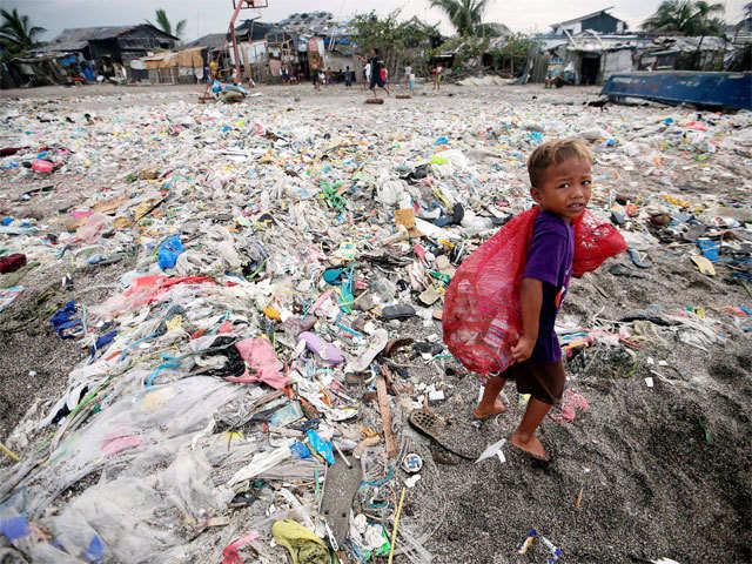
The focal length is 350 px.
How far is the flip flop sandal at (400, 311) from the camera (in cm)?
317.2
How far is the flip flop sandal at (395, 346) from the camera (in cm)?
278.9
